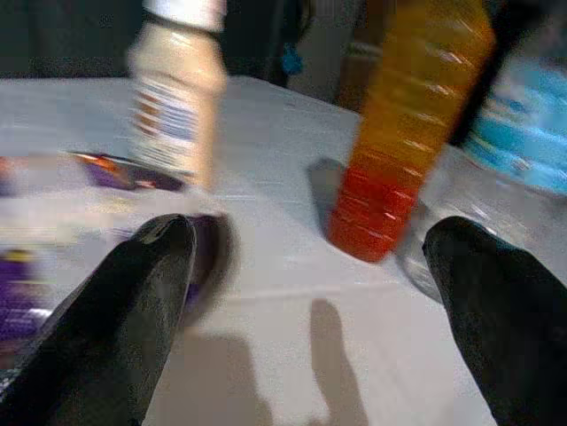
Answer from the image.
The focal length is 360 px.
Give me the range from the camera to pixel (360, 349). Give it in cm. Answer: 17.8 cm.
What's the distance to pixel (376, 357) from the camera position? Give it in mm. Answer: 175 mm.
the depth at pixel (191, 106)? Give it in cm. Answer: 22.0 cm.
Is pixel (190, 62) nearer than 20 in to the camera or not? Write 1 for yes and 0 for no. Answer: 1
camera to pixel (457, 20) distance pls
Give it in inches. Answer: 7.1 in.
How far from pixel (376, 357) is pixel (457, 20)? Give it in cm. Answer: 17.2 cm.
